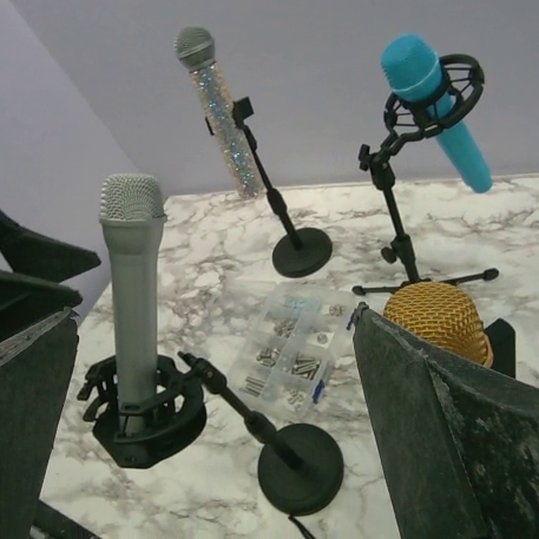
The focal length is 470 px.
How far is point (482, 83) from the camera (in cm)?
43.3
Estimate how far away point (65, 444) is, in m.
0.779
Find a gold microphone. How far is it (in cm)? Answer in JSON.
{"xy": [435, 311], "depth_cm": 19.9}
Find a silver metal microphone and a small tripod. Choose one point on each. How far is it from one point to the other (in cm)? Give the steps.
Silver metal microphone: at (131, 209), depth ≈ 32.6 cm
Small tripod: at (375, 162), depth ≈ 47.1 cm
Gap across the image ≈ 22.6 cm
Depth gap = 47.1 - 32.6 = 14.5 cm
Total distance = sqrt(gap across the image^2 + depth gap^2) = sqrt(22.6^2 + 14.5^2) = 26.9 cm
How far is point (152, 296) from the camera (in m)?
0.358
